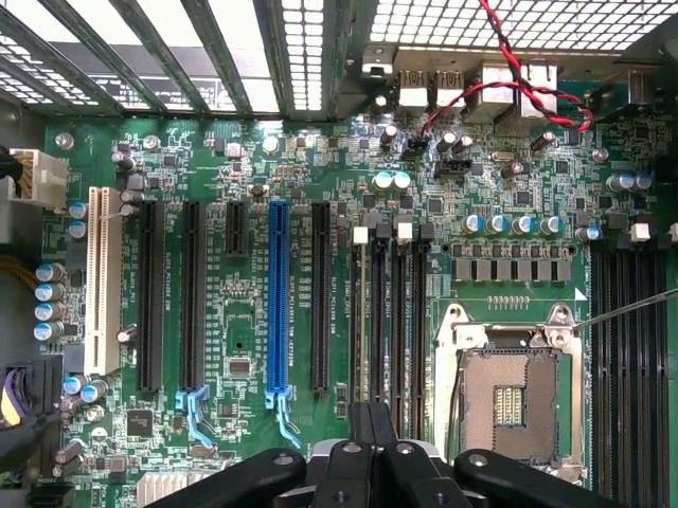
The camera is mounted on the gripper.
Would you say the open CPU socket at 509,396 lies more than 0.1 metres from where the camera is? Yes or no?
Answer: yes
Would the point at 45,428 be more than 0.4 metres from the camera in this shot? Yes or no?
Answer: no
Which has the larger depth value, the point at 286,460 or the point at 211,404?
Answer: the point at 211,404
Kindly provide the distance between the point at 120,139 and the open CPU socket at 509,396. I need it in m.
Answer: 0.236 metres
